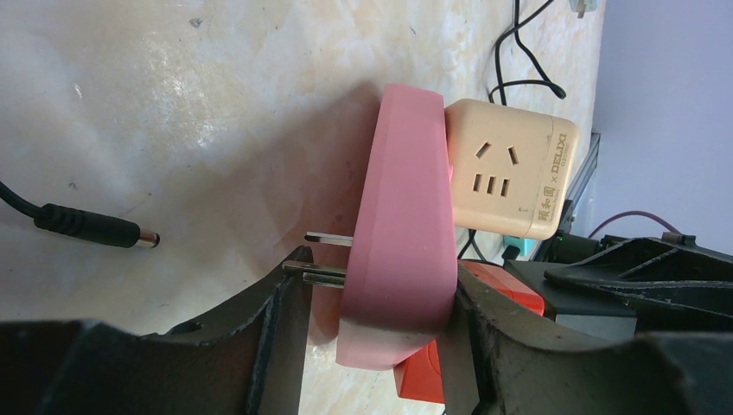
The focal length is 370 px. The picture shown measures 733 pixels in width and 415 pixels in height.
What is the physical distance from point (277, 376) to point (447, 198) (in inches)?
3.03

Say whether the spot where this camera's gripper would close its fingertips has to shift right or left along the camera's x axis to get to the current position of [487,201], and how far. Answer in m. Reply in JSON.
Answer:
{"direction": "right", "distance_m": 0.052}

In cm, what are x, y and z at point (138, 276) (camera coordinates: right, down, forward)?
(-8.0, 2.3, 12.6)

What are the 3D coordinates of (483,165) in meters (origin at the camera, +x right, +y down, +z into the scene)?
(0.050, -0.019, 0.168)

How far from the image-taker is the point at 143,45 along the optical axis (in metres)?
0.11

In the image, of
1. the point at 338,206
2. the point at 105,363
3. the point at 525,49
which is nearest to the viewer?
the point at 105,363

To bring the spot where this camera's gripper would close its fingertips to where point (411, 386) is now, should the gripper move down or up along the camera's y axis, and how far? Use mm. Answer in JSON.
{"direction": "down", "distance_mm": 64}

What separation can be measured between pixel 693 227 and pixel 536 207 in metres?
0.81

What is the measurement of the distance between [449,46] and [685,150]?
0.68 m

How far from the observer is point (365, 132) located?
7.92 inches

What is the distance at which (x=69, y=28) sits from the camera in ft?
0.33

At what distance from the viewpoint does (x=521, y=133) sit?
6.60 inches

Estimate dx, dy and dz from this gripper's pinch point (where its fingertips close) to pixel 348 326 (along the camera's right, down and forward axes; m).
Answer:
(-0.007, 0.016, -0.039)

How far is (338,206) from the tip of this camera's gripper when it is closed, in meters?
0.05

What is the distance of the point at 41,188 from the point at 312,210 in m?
0.10

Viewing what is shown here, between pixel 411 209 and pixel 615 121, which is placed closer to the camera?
pixel 411 209

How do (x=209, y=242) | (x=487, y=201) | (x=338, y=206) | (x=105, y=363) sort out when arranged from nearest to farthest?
(x=105, y=363) < (x=209, y=242) < (x=487, y=201) < (x=338, y=206)

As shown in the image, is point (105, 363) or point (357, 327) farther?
point (357, 327)

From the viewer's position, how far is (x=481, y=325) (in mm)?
81

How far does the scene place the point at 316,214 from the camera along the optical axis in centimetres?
18.6

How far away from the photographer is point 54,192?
0.10 metres

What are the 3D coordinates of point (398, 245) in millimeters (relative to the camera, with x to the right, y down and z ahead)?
(8, 11, 109)

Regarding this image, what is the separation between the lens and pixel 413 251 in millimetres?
108

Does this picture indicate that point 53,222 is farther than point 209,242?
No

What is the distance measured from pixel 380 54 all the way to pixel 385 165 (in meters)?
0.09

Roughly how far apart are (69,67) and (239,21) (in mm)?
57

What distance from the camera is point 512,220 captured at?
0.17 meters
